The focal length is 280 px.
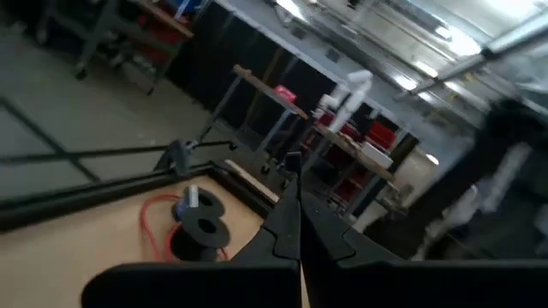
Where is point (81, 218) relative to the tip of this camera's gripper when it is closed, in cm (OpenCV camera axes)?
(-20.2, 4.3, 16.2)

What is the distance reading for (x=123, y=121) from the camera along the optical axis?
235.5 cm

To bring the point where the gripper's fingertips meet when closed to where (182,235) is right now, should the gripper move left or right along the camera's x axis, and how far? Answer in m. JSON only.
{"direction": "left", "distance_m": 0.114}

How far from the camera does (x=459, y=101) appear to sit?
12.380ft

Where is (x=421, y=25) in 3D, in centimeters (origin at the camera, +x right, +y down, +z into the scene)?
(173.7, -156.2, 326.9)

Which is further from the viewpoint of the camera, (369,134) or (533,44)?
(369,134)

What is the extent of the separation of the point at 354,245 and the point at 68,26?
351.2 cm

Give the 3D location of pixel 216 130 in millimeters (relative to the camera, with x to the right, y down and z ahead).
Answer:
(-747, -325, 3483)

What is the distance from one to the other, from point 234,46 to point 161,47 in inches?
47.12

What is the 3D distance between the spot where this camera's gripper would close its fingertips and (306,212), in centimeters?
2.4

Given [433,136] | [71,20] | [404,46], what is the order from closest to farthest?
1. [71,20]
2. [404,46]
3. [433,136]

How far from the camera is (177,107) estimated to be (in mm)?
3791

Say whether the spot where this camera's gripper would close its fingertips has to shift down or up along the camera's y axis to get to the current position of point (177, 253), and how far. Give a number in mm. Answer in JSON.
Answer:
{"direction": "down", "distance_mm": 89}

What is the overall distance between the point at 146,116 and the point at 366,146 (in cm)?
215.4

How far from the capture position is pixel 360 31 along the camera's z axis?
3.769 meters

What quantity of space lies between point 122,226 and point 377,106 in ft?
14.528

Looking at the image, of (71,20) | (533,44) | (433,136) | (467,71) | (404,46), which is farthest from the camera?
(433,136)

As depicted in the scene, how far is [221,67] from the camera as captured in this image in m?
4.275

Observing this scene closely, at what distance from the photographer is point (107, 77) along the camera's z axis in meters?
3.090

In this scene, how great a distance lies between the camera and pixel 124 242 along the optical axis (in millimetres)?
278

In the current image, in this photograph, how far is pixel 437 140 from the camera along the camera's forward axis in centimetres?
417.6

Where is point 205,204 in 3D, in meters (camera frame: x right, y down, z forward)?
(-0.101, 0.069, 0.394)

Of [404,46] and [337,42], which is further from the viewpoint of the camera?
[337,42]

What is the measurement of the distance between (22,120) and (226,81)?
2.955 metres

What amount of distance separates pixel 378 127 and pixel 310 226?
361.2 centimetres

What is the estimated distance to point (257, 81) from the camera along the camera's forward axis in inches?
98.59
